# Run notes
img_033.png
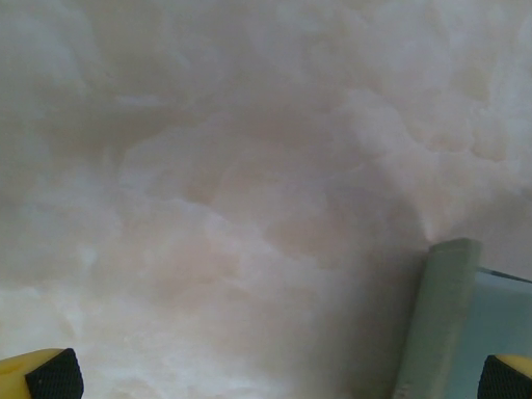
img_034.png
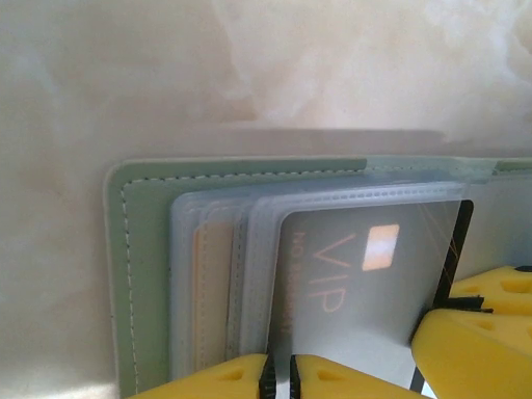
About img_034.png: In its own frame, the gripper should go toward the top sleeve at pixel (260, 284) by 0 cm to the left and 2 cm up.
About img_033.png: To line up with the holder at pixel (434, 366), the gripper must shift right.
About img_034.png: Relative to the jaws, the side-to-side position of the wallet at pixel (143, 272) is 3 cm to the left.
